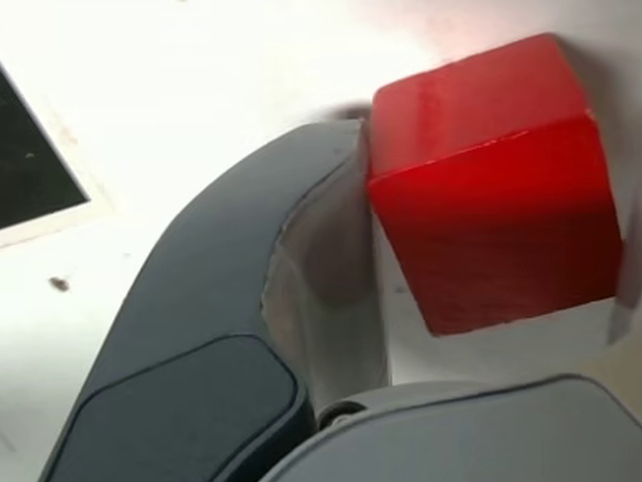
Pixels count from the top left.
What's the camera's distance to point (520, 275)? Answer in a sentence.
The camera is 116 millimeters from point (520, 275).
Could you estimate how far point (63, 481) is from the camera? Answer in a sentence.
It's roughly 68 millimeters from the lens.
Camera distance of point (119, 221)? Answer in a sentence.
I'd say 173 millimeters.
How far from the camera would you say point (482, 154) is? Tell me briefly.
104 millimeters or so.
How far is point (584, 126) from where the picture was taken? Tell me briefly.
Approximately 100 millimeters.
